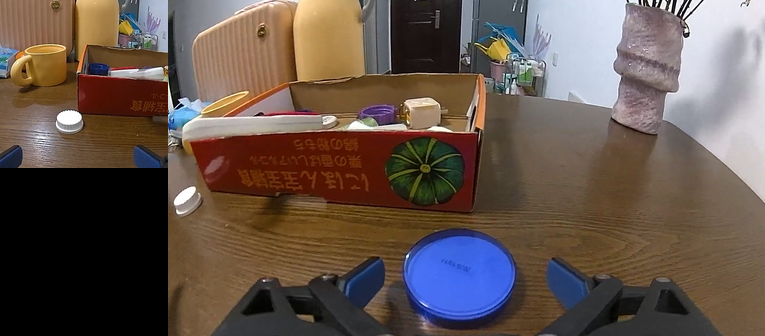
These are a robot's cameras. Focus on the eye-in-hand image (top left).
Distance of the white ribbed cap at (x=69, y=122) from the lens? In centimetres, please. approx. 24.8 cm
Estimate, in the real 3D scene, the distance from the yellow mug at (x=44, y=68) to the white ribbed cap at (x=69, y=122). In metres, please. approx. 0.160 m
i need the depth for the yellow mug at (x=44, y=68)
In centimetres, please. approx. 35.8 cm
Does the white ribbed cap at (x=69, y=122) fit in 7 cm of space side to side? yes
